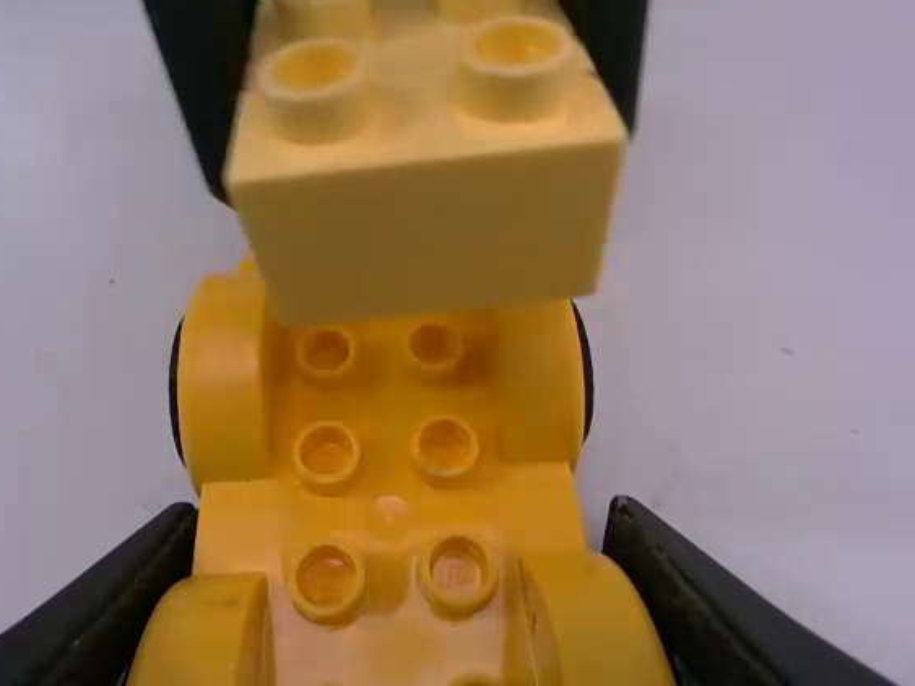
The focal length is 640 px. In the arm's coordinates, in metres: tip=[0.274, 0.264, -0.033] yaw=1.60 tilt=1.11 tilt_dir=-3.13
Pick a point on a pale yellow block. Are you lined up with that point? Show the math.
Pale yellow block: pixel (420, 231)
Going straight down, the gripper lands at: (401, 537)
Gap right in the image ~ 0.000 m
Gap up in the image ~ 0.009 m
Image right, in the arm's axes = (cos(yaw), sin(yaw)) = (cos(1.60), sin(1.60)) = (-0.029, 1.000)
Image up, in the arm's axes = (-sin(yaw), cos(yaw)) = (-1.000, -0.029)
Move = gap right * image right + gap up * image up = 0.000 * (-0.029, 1.000) + 0.009 * (-1.000, -0.029) = (-0.009, 0.000) m
Goal = tip + move = (0.274, 0.264) + (-0.009, 0.000) = (0.265, 0.264) m
Length of the move = sqrt((-0.009)**2 + 0.000**2) = 0.009 m
Lined up (within 0.02 m)? 0.009 < 0.02, so yes
